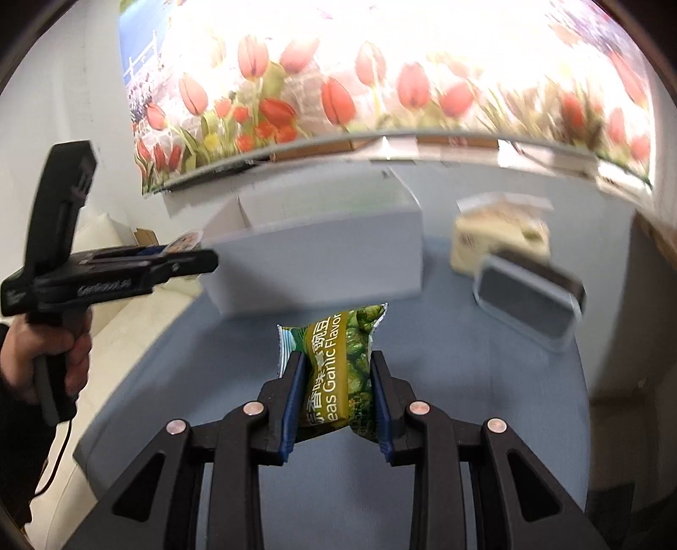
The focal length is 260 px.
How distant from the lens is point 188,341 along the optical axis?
0.32 m

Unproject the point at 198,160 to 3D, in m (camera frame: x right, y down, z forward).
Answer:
(-0.359, -0.345, 0.555)

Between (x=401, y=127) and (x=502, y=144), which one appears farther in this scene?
(x=502, y=144)

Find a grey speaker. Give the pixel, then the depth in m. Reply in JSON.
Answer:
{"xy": [528, 296], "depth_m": 0.219}

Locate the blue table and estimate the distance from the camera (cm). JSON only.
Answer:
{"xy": [487, 380], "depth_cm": 20.9}

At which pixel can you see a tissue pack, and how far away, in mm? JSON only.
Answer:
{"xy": [499, 237], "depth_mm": 268}

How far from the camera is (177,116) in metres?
0.48

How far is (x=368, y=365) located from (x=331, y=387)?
1.8cm

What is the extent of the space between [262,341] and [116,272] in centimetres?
21.4

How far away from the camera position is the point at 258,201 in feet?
1.47

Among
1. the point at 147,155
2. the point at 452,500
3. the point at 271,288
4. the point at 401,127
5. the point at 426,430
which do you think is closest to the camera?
the point at 452,500

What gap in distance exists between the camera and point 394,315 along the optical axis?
11.91 inches

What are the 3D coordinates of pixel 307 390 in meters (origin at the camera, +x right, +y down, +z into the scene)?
(-0.011, 0.040, 0.101)

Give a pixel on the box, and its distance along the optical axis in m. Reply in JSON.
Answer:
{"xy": [321, 257], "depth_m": 0.295}

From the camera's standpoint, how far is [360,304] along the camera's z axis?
1.079 feet

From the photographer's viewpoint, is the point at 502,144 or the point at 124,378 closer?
the point at 124,378

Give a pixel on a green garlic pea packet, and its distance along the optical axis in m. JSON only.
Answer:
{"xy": [338, 364], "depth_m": 0.102}

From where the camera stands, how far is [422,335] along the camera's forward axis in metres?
0.27

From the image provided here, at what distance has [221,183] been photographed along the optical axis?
648 mm

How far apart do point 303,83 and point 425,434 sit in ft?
1.80

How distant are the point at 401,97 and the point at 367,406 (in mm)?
479

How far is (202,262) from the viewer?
0.585 feet
